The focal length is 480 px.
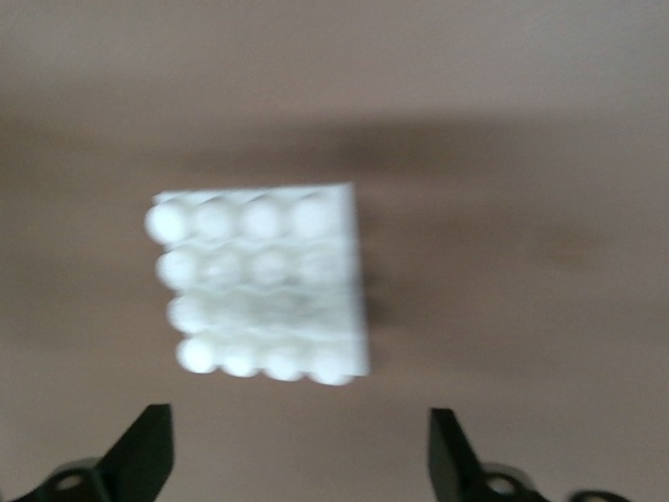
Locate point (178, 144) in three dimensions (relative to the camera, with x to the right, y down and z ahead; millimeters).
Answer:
(-99, -68, 302)

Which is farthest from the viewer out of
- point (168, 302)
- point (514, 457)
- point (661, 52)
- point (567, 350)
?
point (168, 302)

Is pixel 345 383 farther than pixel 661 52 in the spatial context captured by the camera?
Yes

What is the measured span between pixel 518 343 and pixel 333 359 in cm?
11.1

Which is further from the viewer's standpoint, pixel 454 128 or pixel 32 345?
pixel 32 345

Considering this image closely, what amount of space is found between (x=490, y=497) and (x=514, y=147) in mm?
191

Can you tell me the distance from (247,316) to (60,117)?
0.19m

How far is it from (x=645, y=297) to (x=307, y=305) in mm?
185

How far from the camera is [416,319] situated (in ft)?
0.97

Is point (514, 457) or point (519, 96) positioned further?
point (514, 457)

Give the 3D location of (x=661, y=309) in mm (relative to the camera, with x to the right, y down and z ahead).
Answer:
(176, 32, 254)

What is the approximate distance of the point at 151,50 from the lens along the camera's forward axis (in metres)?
0.29

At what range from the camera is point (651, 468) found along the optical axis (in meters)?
0.29

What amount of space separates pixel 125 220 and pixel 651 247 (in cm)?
32.5

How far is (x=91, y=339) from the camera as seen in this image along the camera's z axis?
0.38 metres

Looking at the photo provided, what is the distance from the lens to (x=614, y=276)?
0.837 ft

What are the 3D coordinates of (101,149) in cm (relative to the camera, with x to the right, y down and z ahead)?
(-15.8, -6.9, 31.9)

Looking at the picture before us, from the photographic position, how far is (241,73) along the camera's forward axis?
10.81 inches

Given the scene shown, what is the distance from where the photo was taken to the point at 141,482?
0.423 ft

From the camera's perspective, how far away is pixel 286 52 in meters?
0.26

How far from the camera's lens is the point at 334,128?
270 mm

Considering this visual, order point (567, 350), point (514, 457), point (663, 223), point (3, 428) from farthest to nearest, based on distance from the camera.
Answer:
point (3, 428)
point (514, 457)
point (567, 350)
point (663, 223)

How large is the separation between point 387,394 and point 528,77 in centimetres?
21.2
